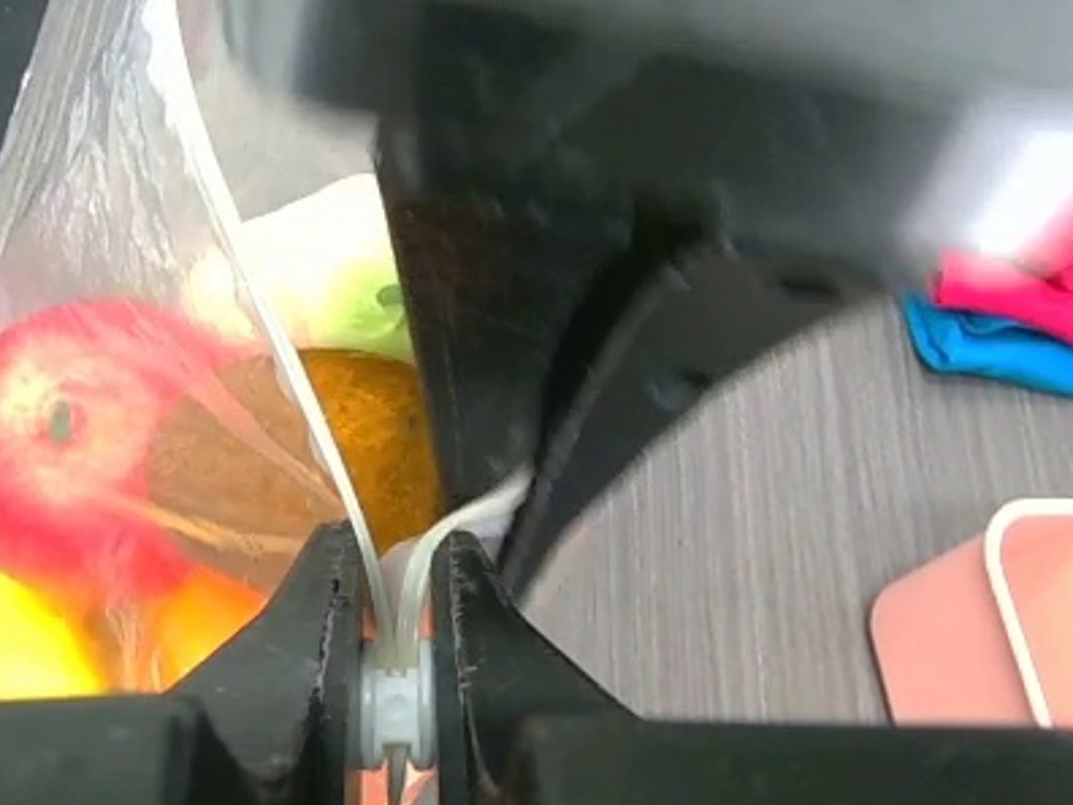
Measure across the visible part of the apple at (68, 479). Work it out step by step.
Actual span: about 6.7 cm
Edges: (43, 591), (108, 303)
Apparent span = sqrt((108 - 43)^2 + (591 - 303)^2) = 295 px
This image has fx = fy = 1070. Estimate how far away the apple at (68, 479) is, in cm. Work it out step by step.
Distance from the camera = focal length * actual span / apparent span = 1070 * 6.7 / 295 = 24.3 cm
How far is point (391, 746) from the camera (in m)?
0.12
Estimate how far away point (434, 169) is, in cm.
10.0
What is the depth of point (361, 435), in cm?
19.6
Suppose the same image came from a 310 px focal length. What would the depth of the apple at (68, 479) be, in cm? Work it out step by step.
Distance from the camera = focal length * actual span / apparent span = 310 * 6.7 / 295 = 7.0 cm
